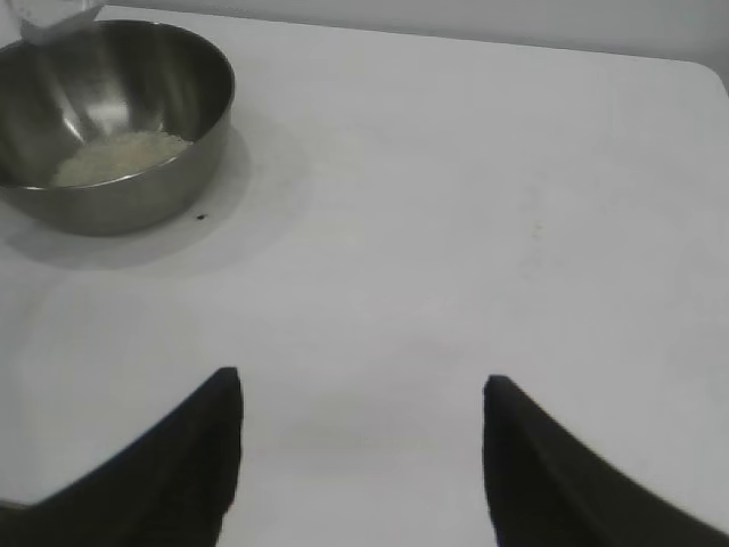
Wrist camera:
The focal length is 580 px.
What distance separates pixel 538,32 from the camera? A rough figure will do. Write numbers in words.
Five hundred seventy-one millimetres.
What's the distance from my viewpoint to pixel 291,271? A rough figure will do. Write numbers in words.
Three hundred ninety-seven millimetres.
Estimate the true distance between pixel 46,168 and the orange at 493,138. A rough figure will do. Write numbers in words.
Not in view.
